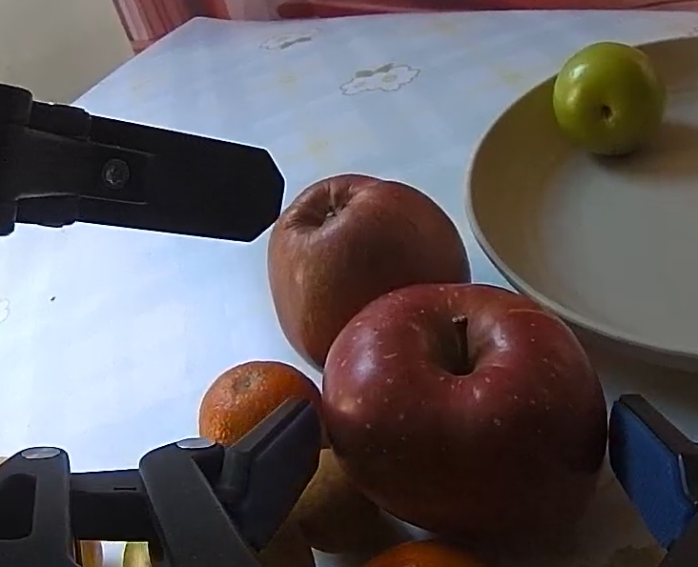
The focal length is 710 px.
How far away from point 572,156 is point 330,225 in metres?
0.124

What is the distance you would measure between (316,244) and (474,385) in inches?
3.62

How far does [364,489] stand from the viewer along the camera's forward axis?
130mm

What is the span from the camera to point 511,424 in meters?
0.115

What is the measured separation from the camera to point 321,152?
1.161ft

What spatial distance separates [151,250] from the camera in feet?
1.091

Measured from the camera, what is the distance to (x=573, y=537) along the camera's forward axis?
0.165 m

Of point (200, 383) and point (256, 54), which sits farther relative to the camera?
point (256, 54)

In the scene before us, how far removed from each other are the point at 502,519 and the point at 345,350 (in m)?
0.042

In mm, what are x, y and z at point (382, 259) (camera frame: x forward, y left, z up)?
(194, -9, 6)

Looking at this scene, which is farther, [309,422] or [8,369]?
[8,369]

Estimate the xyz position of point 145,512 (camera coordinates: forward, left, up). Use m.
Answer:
(0.091, 0.028, -0.031)

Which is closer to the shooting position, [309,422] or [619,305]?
[309,422]

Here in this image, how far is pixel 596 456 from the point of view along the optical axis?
0.123m

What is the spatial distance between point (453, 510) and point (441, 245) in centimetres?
9.6

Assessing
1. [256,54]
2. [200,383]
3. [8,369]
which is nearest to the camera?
[200,383]

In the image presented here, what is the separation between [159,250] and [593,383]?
24.8 cm

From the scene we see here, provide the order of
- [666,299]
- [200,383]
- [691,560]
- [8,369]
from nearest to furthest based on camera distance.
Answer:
[691,560]
[666,299]
[200,383]
[8,369]

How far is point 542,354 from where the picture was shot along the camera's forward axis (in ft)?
0.396

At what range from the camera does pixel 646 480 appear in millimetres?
102

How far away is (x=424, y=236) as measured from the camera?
7.85 inches

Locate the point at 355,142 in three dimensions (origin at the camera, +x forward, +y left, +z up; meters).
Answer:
(0.351, -0.002, 0.070)

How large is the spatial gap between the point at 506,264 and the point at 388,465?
0.375ft
